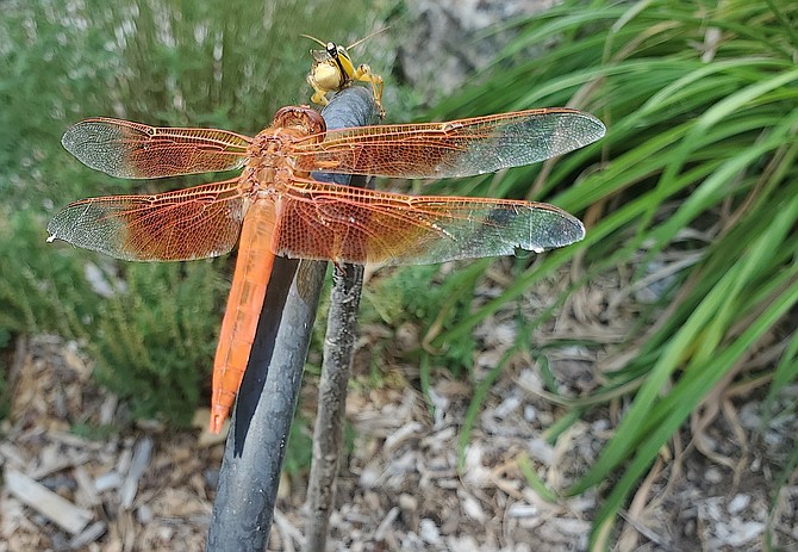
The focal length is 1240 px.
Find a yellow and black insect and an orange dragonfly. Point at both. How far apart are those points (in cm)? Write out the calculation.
Yellow and black insect: pixel (340, 72), depth ≈ 18.6 cm
Orange dragonfly: pixel (310, 203), depth ≈ 19.0 cm
Difference across the image ≈ 2.0 cm
Depth difference = 19.0 − 18.6 = 0.4 cm
Distance = √(difference across the image² + depth difference²) = √(2.0² + 0.4²) = 2.0 cm
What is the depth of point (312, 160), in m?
0.190
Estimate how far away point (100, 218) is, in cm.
20.2
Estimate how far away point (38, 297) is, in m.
0.271
